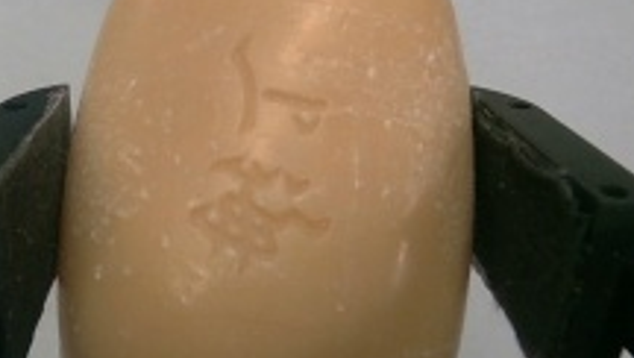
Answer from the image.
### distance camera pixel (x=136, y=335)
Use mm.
79

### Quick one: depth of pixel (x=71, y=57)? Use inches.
8.1

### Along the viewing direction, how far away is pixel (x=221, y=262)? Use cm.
7.8

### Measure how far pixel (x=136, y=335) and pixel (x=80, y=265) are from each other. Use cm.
1.3

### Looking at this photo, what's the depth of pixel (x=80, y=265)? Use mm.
84

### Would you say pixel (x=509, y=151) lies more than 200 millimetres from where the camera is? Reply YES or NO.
NO.

